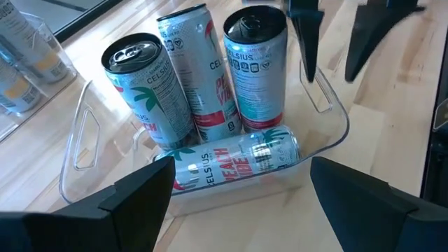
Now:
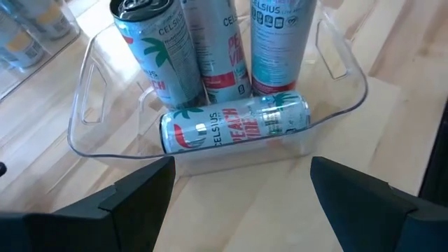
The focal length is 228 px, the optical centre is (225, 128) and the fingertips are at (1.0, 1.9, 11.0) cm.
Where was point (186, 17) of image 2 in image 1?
[173, 63]
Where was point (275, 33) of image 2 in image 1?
[253, 77]
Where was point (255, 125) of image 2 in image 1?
[247, 164]
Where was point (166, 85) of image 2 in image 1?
[158, 126]
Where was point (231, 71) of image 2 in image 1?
[220, 110]
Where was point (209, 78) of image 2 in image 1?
[200, 117]
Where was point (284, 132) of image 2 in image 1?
[276, 168]
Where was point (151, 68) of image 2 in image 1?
[142, 113]
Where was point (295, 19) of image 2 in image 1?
[269, 62]
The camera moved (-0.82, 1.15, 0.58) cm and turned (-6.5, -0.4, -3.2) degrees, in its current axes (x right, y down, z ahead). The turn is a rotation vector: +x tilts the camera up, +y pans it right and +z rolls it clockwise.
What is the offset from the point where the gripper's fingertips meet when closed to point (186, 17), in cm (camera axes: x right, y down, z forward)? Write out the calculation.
In image 1: (173, 63)
Lens distortion: small, but the parallax is too slight for a reliable depth
Depth by eye ≈ 19.1 cm
Right of the camera = (x - centre x) * depth / focal length = (186 - 225) * 19.1 / 228 = -3.3 cm
Down from the camera = (y - centre y) * depth / focal length = (17 - 128) * 19.1 / 228 = -9.3 cm
From the fingertips = (right, down, depth) - fingertips = (-3.3, -9.3, 19.1) - (1.0, 1.9, 11.0) = (-4.3, -11.2, 8.1) cm
Would the fingertips close on that exact spot? no
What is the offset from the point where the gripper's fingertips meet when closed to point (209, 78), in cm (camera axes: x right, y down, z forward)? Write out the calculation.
In image 1: (200, 117)
Lens distortion: small, but the parallax is too slight for a reliable depth
Depth by eye ≈ 23.4 cm
Right of the camera = (x - centre x) * depth / focal length = (209 - 225) * 23.4 / 228 = -1.6 cm
Down from the camera = (y - centre y) * depth / focal length = (78 - 128) * 23.4 / 228 = -5.1 cm
From the fingertips = (right, down, depth) - fingertips = (-1.6, -5.1, 23.4) - (1.0, 1.9, 11.0) = (-2.6, -7.0, 12.4) cm
Would the fingertips close on that exact spot? no
